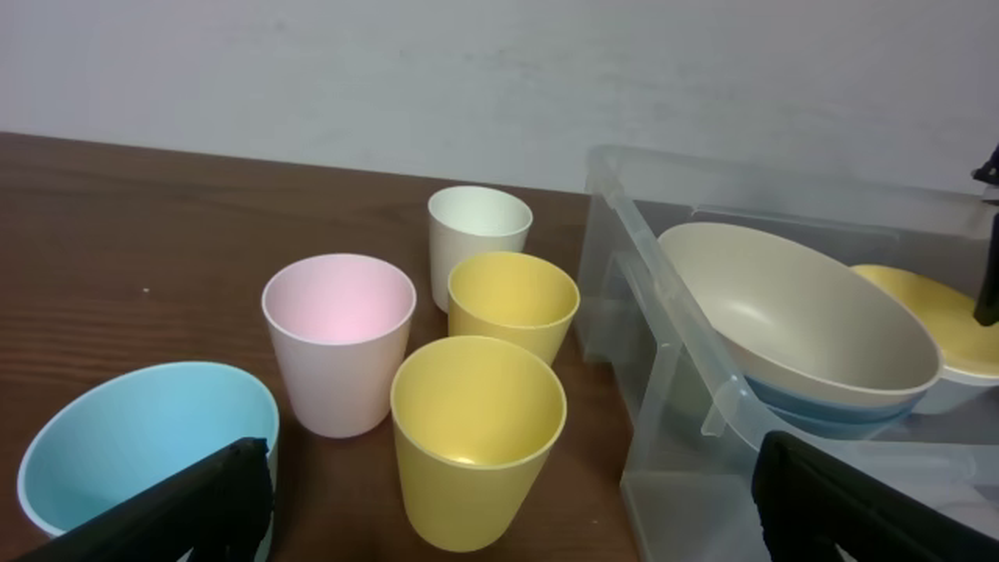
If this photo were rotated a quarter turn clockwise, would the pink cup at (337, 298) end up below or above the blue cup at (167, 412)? below
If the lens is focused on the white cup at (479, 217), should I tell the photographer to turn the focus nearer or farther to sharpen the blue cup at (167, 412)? nearer
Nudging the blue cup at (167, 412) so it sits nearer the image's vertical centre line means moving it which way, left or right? right
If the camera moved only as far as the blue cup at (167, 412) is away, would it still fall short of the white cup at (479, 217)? yes
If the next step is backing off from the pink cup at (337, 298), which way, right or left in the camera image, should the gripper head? right
